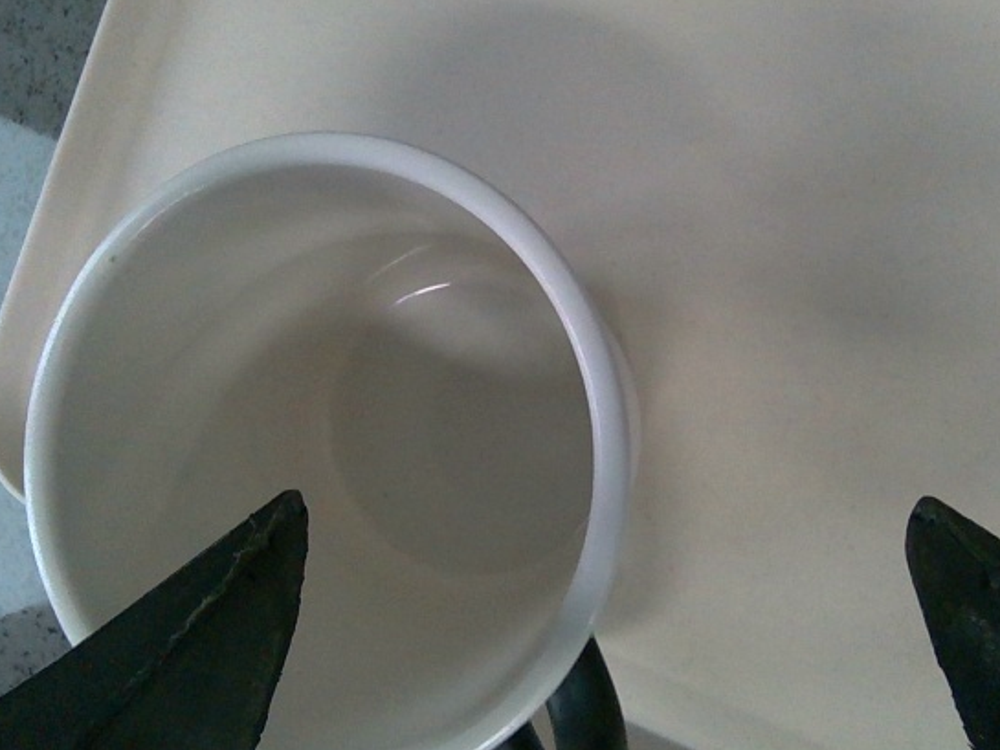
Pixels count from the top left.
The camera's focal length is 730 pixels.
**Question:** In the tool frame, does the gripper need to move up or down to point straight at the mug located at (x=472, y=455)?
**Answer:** It's down in the gripper's frame.

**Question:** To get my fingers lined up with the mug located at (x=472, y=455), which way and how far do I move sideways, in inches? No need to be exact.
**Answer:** Should be 1 inch to the left.

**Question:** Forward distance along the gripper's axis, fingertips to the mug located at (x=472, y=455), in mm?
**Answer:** 74 millimeters along the approach axis.

